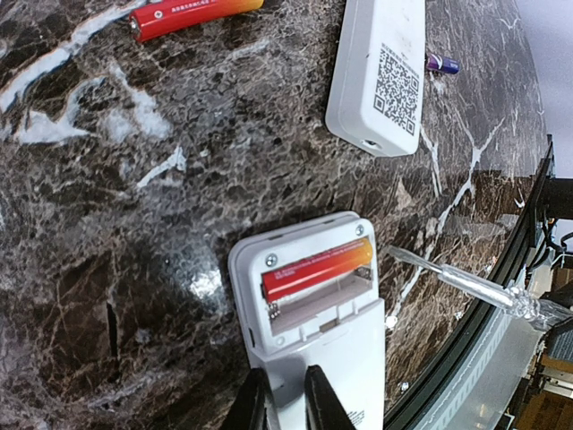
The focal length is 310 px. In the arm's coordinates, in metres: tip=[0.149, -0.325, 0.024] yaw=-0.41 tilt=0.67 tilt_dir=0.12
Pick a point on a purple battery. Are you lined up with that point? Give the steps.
Purple battery: at (436, 63)
Going straight down, the gripper lands at: (286, 379)
Offset right in the picture: about 0.105 m
Offset up in the picture: about 0.130 m
Picture right, in the arm's axes = (cos(yaw), sin(yaw)) = (cos(-0.41), sin(-0.41)) = (0.917, -0.399)
Picture up, in the arm's axes = (-sin(yaw), cos(yaw)) = (0.399, 0.917)
Move = offset right * picture right + offset up * picture up = 0.105 * (0.917, -0.399) + 0.130 * (0.399, 0.917) = (0.148, 0.077) m
Target = tip + move = (0.149, -0.325) + (0.148, 0.077) = (0.297, -0.248) m
Length of the move = sqrt(0.148^2 + 0.077^2) = 0.167 m
Lined up (within 0.02 m)? 0.167 >= 0.02, so no
